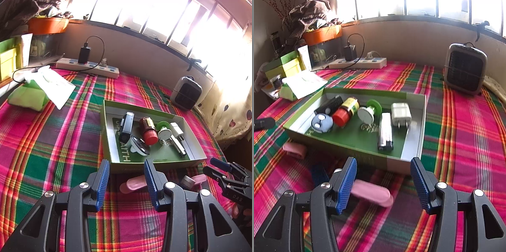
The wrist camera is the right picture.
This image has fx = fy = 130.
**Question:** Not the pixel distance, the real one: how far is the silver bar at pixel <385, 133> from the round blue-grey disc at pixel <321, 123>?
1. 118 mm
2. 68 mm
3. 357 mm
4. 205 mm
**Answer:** 1

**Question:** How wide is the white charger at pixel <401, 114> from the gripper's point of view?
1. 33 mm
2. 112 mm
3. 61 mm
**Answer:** 1

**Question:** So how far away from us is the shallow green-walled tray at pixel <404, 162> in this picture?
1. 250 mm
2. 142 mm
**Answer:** 2

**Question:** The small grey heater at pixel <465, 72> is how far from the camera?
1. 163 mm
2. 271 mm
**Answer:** 2

